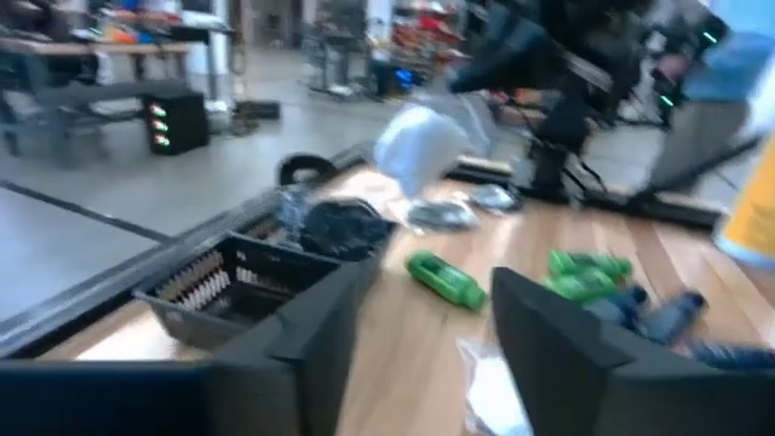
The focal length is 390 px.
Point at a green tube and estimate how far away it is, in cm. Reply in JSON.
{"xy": [431, 271], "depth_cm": 44.0}
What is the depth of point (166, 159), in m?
3.59
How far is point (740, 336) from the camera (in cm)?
41.9
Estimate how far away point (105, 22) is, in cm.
315.7
